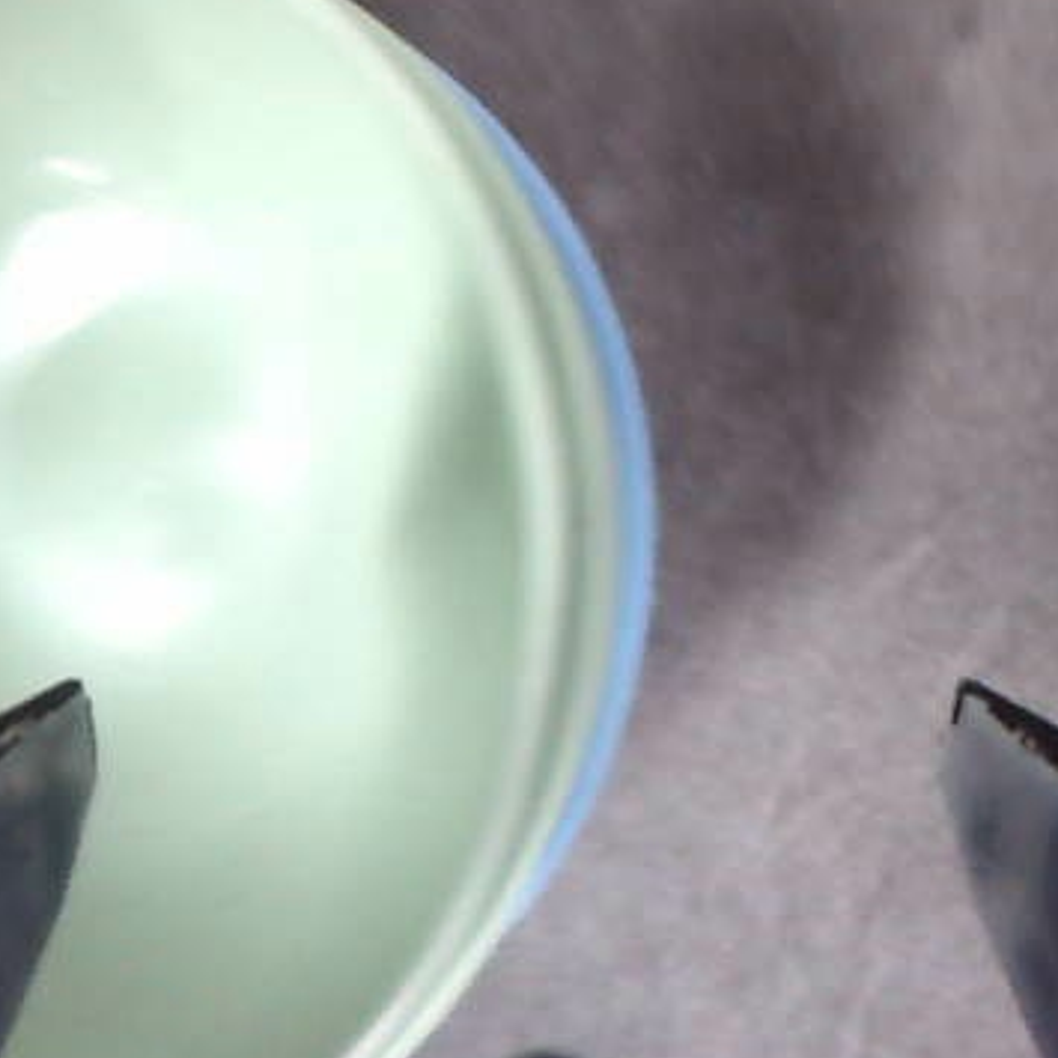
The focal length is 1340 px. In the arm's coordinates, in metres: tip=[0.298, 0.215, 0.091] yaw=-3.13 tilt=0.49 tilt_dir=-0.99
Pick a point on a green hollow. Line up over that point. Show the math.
Green hollow: pixel (55, 433)
Spot straight below the gripper: (601, 731)
Offset right in the image: about -0.091 m
Offset up in the image: about 0.035 m
Image right, in the arm's axes = (cos(yaw), sin(yaw)) = (cos(-3.13), sin(-3.13)) = (-1.000, -0.012)
Image up, in the arm's axes = (-sin(yaw), cos(yaw)) = (0.012, -1.000)
Move = offset right * image right + offset up * image up = -0.091 * (-1.000, -0.012) + 0.035 * (0.012, -1.000) = (0.091, -0.034) m
New position = tip + move = (0.298, 0.215) + (0.091, -0.034) = (0.389, 0.181) m
Length of the move = sqrt(0.091^2 + (-0.034)^2) = 0.097 m
Lined up to begin with (within 0.02 m)? 0.097 >= 0.02, so no
